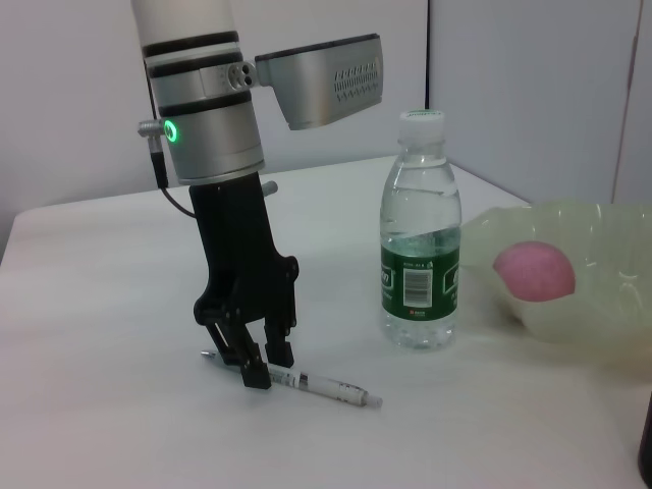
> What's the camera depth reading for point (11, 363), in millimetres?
about 494 millimetres
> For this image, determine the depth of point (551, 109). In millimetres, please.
about 690 millimetres
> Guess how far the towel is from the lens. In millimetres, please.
I can't see the towel here.
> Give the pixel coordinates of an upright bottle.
(420, 233)
